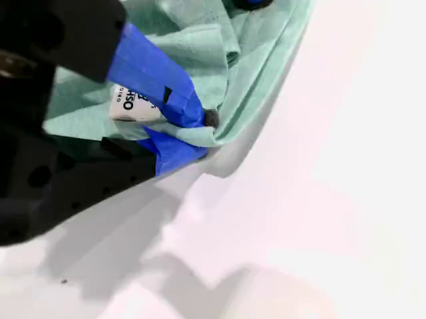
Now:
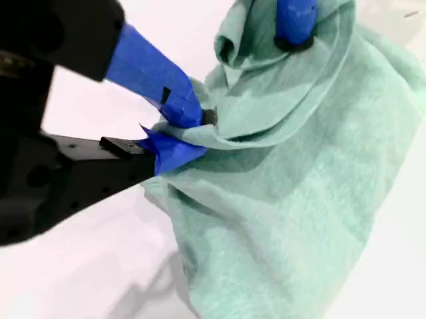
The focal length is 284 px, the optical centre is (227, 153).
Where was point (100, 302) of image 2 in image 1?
out of view
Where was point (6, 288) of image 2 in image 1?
out of view
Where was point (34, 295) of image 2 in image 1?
out of view
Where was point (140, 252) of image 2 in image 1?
out of view
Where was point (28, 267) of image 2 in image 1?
out of view
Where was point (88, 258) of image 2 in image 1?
out of view
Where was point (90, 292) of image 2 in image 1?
out of view
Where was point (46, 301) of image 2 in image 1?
out of view
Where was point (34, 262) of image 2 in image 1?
out of view
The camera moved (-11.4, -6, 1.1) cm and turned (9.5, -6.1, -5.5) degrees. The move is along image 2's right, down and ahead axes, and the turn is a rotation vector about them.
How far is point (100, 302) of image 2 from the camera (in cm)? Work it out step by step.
Same point in image 1: out of view, so can't triangulate
Depth ≈ 16.7 cm
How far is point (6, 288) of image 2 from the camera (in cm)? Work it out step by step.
Same point in image 1: out of view, so can't triangulate
Depth ≈ 19.7 cm
